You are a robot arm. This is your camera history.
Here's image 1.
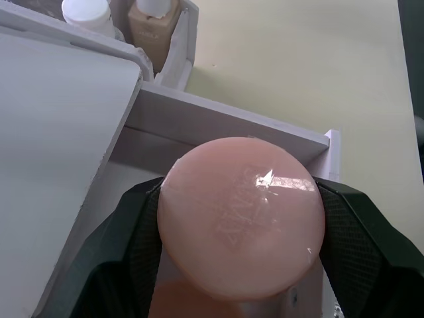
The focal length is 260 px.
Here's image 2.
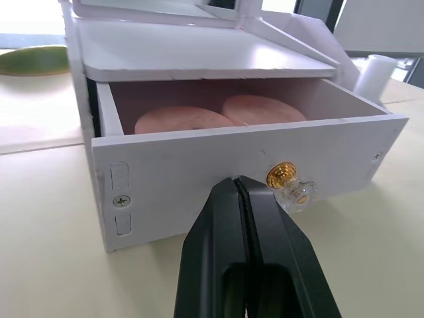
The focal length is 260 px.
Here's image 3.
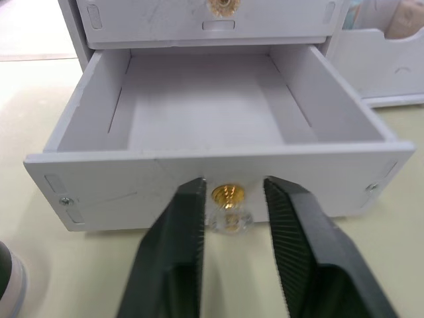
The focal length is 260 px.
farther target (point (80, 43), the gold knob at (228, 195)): point (80, 43)
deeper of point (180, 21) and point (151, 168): point (180, 21)
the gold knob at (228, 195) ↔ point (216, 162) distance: 19 mm
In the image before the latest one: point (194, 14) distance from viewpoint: 246 mm
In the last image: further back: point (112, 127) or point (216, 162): point (112, 127)
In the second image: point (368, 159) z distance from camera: 140 mm
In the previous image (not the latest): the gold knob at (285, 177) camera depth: 116 mm
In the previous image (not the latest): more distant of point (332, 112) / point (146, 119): point (332, 112)
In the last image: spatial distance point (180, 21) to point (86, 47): 60 mm
